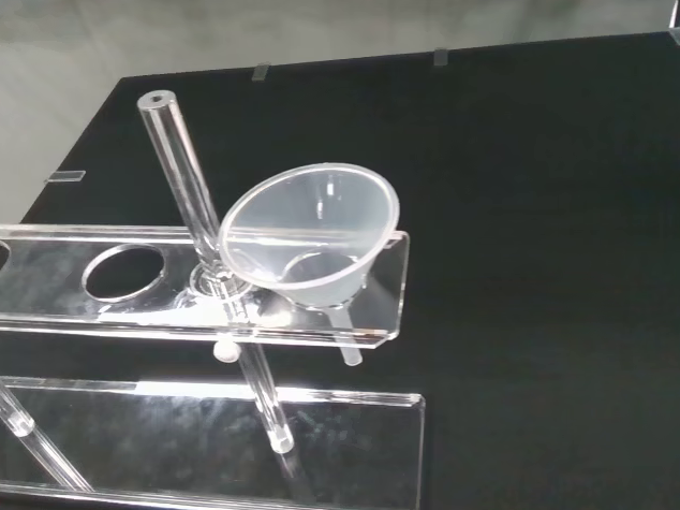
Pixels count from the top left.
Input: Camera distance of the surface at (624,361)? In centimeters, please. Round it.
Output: 48 centimeters
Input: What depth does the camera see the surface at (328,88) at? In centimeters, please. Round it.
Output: 85 centimeters
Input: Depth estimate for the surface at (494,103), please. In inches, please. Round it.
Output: 30 inches
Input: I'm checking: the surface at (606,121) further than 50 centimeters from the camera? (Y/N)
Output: Y
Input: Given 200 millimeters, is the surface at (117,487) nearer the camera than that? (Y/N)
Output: N
